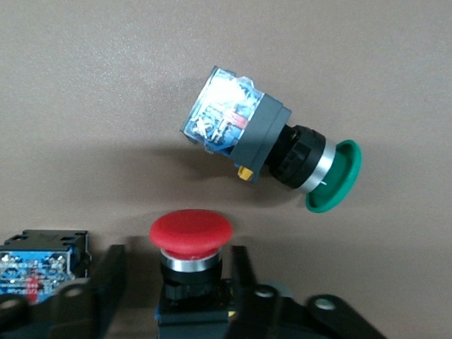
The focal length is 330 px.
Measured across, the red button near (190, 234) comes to 3.8 centimeters.
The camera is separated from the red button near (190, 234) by 14.7 centimeters.
